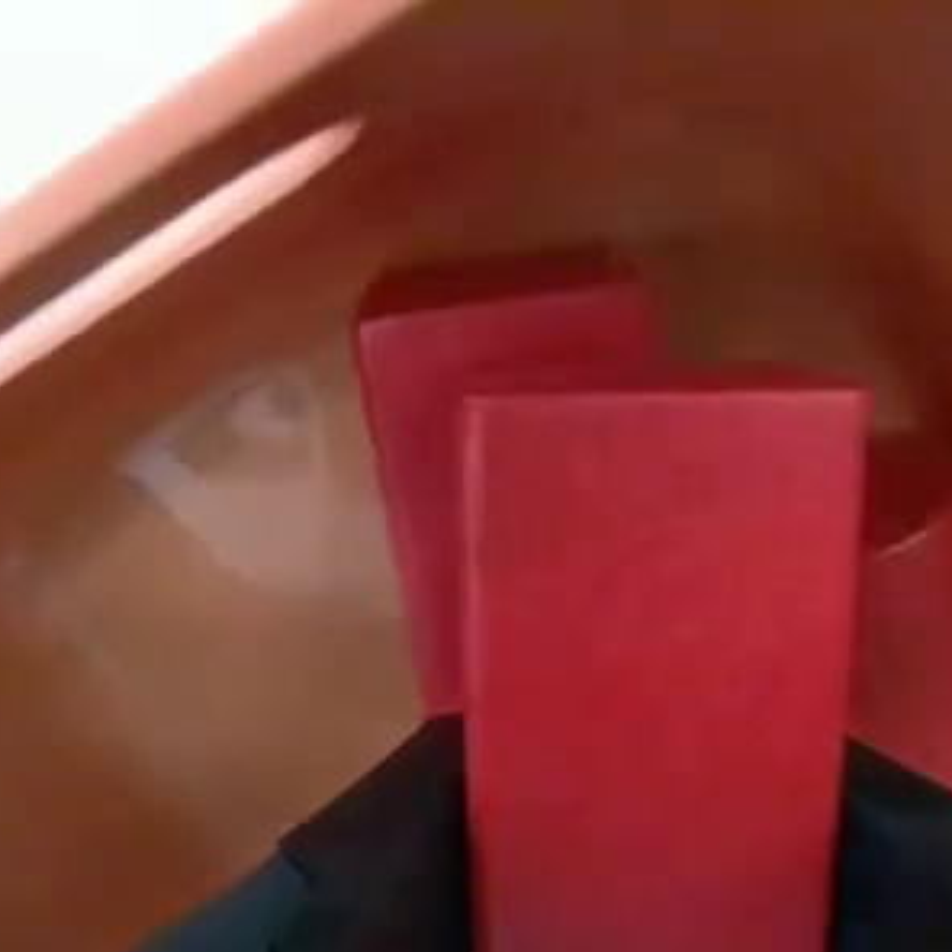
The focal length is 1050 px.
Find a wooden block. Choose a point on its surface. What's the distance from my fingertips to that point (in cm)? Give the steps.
Where the fingertips would meet: at (620, 771), depth ≈ 11.0 cm
Wooden block: at (660, 503), depth ≈ 7.7 cm
Ahead = object depth - fingertip depth = 7.7 - 11.0 = -3.3 cm
Right of the fingertips ≈ 0.0 cm
Down from the fingertips ≈ -2.5 cm
Distance = sqrt(ahead^2 + right^2 + down^2) = sqrt((-3.3)^2 + 0.0^2 + (-2.5)^2) = 4.1 cm
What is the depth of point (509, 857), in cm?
8.4
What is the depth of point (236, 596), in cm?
16.0
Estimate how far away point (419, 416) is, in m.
0.108
